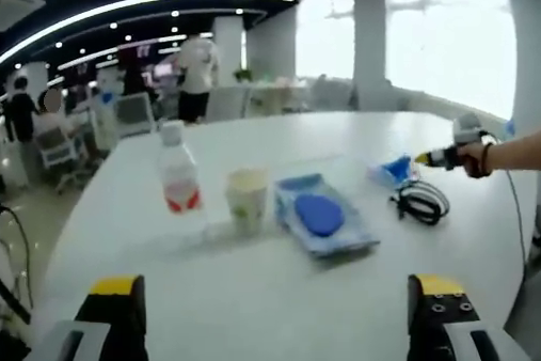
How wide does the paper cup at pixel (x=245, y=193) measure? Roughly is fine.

To grasp the paper cup at pixel (x=245, y=193), the gripper must open about 0.05 metres.

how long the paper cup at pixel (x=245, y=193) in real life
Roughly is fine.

The overall length of the paper cup at pixel (x=245, y=193) works out to 0.10 metres.

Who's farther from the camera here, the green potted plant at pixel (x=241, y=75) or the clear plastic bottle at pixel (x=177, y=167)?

Given the green potted plant at pixel (x=241, y=75) and the clear plastic bottle at pixel (x=177, y=167), the farther one from the lens is the green potted plant.

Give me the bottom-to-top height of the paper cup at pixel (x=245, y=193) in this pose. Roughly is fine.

The paper cup at pixel (x=245, y=193) stands 0.08 metres high.

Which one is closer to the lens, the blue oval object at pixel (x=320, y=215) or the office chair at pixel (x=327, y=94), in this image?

In the depth comparison of the blue oval object at pixel (x=320, y=215) and the office chair at pixel (x=327, y=94), the closer one is the blue oval object.

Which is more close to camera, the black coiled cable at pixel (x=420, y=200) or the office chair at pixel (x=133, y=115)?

Between the black coiled cable at pixel (x=420, y=200) and the office chair at pixel (x=133, y=115), the one closer to the camera is the black coiled cable.

